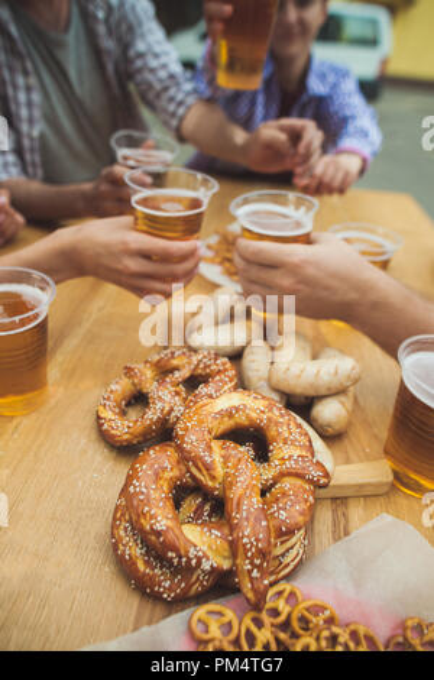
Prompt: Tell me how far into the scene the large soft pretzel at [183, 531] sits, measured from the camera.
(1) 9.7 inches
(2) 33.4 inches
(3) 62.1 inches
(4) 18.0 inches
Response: (4)

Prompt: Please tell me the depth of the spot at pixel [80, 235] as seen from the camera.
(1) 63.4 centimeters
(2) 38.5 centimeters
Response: (1)

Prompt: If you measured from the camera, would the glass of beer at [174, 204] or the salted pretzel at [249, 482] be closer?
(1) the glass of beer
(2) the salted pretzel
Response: (2)

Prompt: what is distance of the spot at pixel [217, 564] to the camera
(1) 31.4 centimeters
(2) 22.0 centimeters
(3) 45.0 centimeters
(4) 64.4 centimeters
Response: (3)

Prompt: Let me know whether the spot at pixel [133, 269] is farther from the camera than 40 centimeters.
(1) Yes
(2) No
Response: (1)

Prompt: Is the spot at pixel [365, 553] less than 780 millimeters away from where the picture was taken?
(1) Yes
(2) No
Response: (1)

